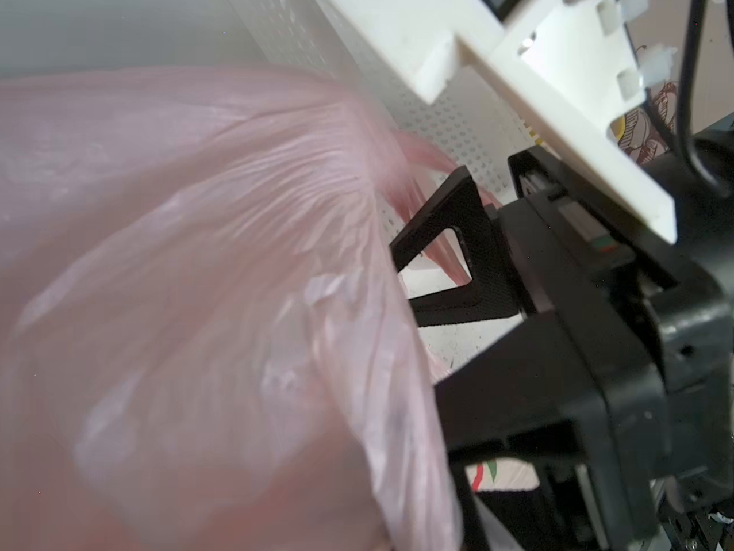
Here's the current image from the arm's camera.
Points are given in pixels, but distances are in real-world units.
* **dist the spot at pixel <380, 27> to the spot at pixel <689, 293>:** 74 millimeters.
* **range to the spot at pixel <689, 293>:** 63 millimeters.
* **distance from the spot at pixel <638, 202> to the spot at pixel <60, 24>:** 323 millimeters.
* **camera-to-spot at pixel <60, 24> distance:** 257 millimeters.
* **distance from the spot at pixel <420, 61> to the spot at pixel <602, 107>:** 53 millimeters.
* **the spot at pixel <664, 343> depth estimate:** 62 millimeters.
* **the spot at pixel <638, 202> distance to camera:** 82 millimeters.
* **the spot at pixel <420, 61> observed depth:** 72 millimeters.
